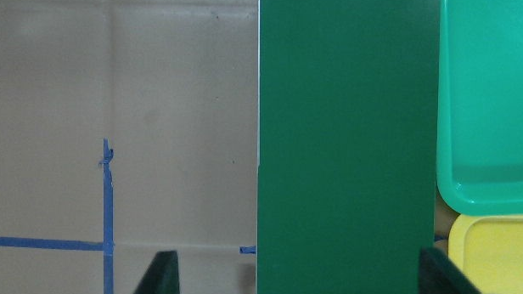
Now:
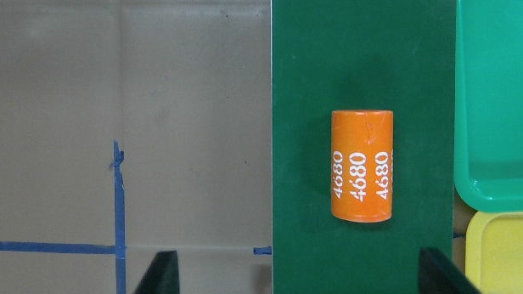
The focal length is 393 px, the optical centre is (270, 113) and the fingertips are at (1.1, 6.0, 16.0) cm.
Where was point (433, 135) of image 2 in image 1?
[416, 139]
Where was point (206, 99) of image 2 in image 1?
[195, 99]
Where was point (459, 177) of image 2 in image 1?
[442, 179]
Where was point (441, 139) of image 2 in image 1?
[424, 143]
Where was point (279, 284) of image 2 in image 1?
[263, 283]
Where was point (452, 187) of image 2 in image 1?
[435, 191]
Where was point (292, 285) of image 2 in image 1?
[275, 284]
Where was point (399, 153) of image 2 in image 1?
[382, 156]
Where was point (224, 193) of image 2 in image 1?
[211, 192]
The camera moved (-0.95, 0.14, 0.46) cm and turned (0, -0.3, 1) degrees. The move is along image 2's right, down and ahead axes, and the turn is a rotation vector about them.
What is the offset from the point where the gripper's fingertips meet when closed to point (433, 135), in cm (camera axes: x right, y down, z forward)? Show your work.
Same point in image 1: (416, 139)
Lens distortion: small
Without the rotation = (416, 139) rotated by (0, 0.3, -1) degrees = (419, 136)
Parallax in x = 419 − 433 = -14 px
Pixels from centre = 419 − 270 = 149 px
Depth = (focal length × move right − pixels from centre × move ahead) ÷ parallax = (393 × (-0.95) − 149 × 0.46) ÷ (-14) = (-373.35 − 68.54) ÷ (-14) = -441.89 ÷ (-14) = 31.6 cm
Right of the camera = (x − centre x) × depth ÷ focal length = (433 − 270) × 31.6 ÷ 393 = 13.1 cm
Down from the camera = (y − centre y) × depth ÷ focal length = (135 − 113) × 31.6 ÷ 393 = 1.8 cm
Offset = (right, down, depth) − fingertips = (13.1, 1.8, 31.6) − (1.1, 6.0, 16.0) = (12.0, -4.2, 15.6) cm
Between the fingers? no
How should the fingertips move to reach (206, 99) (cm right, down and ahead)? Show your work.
Same point in image 1: (195, 99)
Lens distortion: small
Without the rotation = (195, 99) rotated by (0, 0.3, -1) degrees = (197, 100)
Parallax in x = 197 − 206 = -9 px, too small to triangulate
Depth ≈ 39.3 cm
Right of the camera = (x − centre x) × depth ÷ focal length = (206 − 270) × 39.3 ÷ 393 = -6.4 cm
Down from the camera = (y − centre y) × depth ÷ focal length = (99 − 113) × 39.3 ÷ 393 = -1.4 cm
Offset = (right, down, depth) − fingertips = (-6.4, -1.4, 39.3) − (1.1, 6.0, 16.0) = (-7.5, -7.4, 23.3) cm
Between the fingers? no
